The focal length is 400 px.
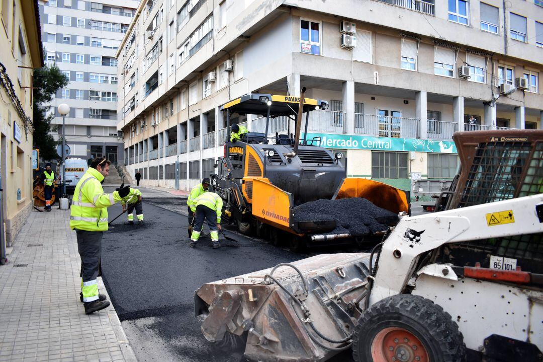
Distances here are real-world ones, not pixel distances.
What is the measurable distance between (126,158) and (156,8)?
2317 cm

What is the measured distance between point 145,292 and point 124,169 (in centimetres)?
4817

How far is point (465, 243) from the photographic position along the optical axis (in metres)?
2.60

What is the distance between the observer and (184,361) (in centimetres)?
331

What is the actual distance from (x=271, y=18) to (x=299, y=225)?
13.9m

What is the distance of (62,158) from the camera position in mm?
15398

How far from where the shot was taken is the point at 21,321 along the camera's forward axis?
4.04 metres

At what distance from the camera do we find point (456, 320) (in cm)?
257

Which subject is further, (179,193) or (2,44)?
(179,193)

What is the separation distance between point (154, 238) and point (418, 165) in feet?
52.5

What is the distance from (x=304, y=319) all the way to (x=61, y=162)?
2043 cm

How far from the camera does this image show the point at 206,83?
2633 centimetres

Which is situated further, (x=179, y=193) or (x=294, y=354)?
(x=179, y=193)

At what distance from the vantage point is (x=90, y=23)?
5388 cm

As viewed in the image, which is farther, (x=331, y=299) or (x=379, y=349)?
(x=331, y=299)

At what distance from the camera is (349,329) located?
3.15m

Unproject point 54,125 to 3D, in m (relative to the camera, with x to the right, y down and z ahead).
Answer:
(-27.09, -6.97, 50.50)

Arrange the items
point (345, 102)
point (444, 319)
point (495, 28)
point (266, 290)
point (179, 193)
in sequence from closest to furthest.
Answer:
point (444, 319) → point (266, 290) → point (345, 102) → point (495, 28) → point (179, 193)

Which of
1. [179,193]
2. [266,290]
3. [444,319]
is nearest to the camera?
[444,319]

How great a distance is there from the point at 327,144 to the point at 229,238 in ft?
34.8

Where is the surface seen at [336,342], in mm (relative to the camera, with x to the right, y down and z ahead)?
(467, 1168, 2926)

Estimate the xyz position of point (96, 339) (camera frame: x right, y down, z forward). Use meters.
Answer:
(-1.57, 1.42, 3.62)

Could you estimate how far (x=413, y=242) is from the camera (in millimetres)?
2705
